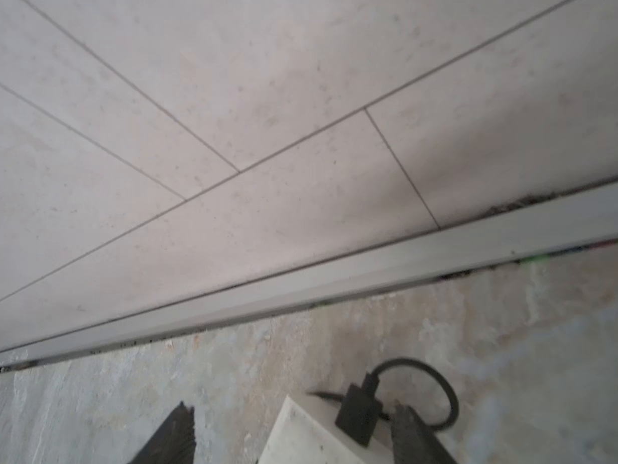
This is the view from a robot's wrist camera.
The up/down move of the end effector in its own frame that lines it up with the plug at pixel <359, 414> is 3.3 centimetres down.
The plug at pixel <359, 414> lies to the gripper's right.
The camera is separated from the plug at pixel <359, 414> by 13.4 centimetres.
